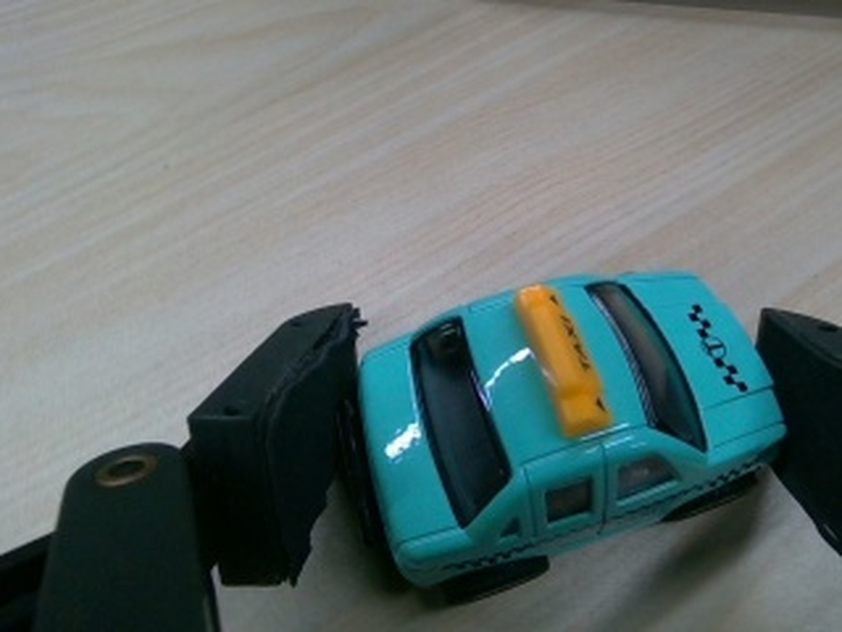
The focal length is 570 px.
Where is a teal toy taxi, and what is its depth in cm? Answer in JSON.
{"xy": [569, 420], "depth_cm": 6.6}
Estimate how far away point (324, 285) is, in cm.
12.0
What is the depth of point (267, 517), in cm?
6.5
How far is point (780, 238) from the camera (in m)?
0.127
